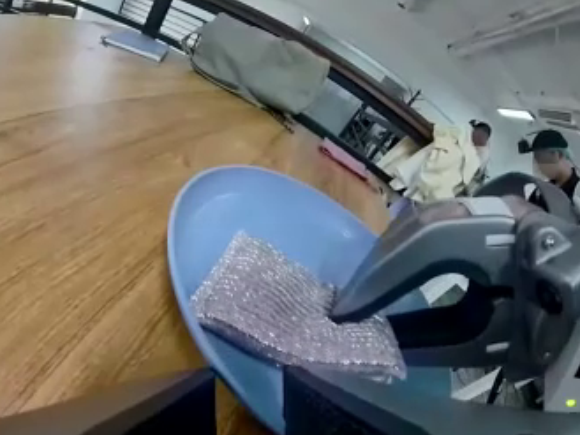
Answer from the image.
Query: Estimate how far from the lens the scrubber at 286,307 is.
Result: 15 cm
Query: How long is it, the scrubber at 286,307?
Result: 11 cm
